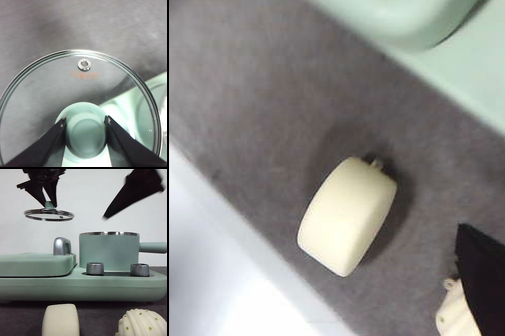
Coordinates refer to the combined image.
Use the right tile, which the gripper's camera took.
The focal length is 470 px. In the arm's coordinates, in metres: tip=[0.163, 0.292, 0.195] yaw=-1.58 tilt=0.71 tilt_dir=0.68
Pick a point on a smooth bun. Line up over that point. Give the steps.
Smooth bun: pixel (346, 215)
Spot straight below the gripper: (435, 223)
Offset right in the picture: about -0.036 m
Offset up in the picture: about 0.005 m
Picture right, in the arm's axes = (cos(yaw), sin(yaw)) = (cos(-1.58), sin(-1.58)) = (-0.009, -1.000)
Picture up, in the arm's axes = (-sin(yaw), cos(yaw)) = (1.000, -0.009)
Move = offset right * picture right + offset up * picture up = -0.036 * (-0.009, -1.000) + 0.005 * (1.000, -0.009) = (0.005, 0.036) m
Target = tip + move = (0.163, 0.292) + (0.005, 0.036) = (0.168, 0.328) m
Length of the move = sqrt(0.005^2 + 0.036^2) = 0.036 m
Lined up before the move (within 0.02 m)? 0.036 >= 0.02, so no
